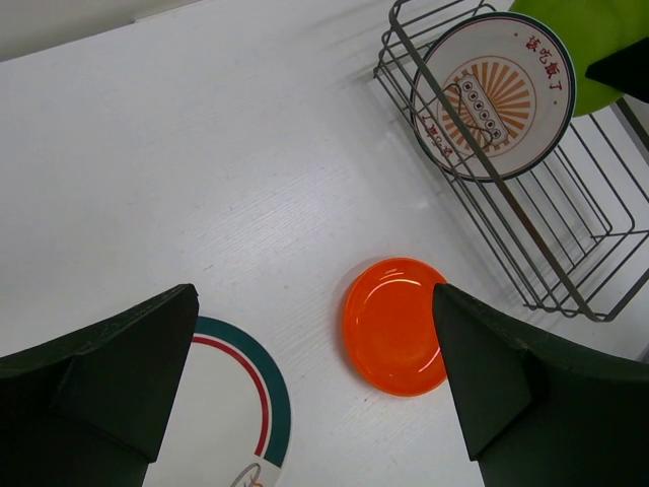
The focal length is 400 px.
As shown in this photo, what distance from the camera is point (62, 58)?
396 millimetres

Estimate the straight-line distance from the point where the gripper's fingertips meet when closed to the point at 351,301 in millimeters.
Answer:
282

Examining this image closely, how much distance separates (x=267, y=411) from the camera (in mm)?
379

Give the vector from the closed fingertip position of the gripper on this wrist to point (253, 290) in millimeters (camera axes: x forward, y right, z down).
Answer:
(259, -71, 26)

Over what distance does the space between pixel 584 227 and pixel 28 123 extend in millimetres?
693

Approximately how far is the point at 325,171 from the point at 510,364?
0.396 metres

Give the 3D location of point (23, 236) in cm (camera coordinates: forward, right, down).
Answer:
(35.2, -27.2, -1.1)

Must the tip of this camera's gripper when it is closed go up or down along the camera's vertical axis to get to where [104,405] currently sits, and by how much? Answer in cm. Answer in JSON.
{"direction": "down", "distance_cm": 2.0}

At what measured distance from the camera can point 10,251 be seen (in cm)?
34.7

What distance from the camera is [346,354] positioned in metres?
0.425

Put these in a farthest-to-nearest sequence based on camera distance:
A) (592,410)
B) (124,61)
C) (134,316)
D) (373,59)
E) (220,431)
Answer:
(373,59)
(124,61)
(220,431)
(134,316)
(592,410)

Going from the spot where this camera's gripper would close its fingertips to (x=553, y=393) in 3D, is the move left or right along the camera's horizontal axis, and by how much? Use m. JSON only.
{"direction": "right", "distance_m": 0.046}

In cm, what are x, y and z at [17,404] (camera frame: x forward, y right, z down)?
(6.5, -5.1, 2.6)

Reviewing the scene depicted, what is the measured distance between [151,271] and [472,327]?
0.342 m

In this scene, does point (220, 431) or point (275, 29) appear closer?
point (220, 431)

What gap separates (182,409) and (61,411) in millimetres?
317

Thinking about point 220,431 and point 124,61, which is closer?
point 220,431

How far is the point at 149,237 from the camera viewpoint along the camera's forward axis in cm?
38.6

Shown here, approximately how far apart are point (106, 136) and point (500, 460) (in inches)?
16.95

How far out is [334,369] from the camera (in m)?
0.417

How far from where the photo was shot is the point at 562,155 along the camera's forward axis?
591 mm

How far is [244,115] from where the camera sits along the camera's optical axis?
44.6 cm

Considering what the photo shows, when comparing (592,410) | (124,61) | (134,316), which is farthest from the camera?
(124,61)

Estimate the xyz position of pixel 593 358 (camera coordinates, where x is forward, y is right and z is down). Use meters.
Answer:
(0.077, 0.052, 0.021)

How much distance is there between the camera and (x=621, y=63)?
38.3 centimetres

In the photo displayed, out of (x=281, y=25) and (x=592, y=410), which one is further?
(x=281, y=25)

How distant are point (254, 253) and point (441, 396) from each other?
26.6 cm
